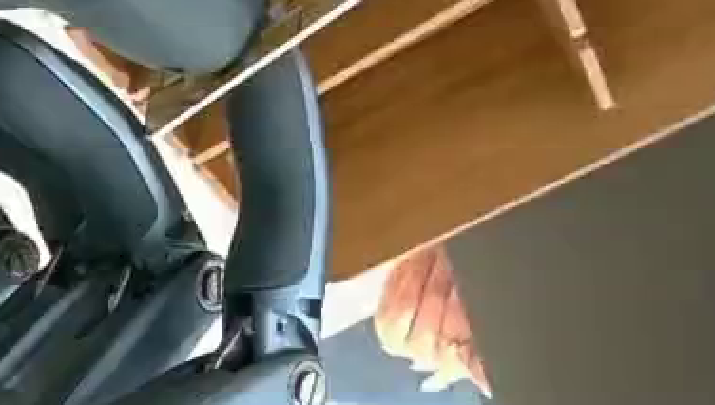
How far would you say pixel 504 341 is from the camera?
0.327 metres

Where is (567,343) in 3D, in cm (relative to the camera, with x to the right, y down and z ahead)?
(7.7, 5.2, 31.5)

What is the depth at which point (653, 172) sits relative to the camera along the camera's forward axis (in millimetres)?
345

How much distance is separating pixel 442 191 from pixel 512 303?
0.329 ft

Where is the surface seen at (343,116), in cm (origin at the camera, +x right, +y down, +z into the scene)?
(-0.6, -2.9, 27.8)

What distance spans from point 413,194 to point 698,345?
11.8 cm

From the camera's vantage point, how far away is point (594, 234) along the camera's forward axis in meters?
0.340

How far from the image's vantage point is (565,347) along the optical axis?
1.032 feet

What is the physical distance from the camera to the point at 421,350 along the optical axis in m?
0.522

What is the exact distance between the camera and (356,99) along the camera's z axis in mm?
278

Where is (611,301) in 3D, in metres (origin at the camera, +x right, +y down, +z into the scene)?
(0.093, 0.037, 0.319)

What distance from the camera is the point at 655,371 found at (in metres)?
0.295

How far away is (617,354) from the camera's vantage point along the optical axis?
0.305 m

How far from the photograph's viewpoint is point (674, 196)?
33.5cm

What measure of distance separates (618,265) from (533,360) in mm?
49

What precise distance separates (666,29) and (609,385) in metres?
0.125
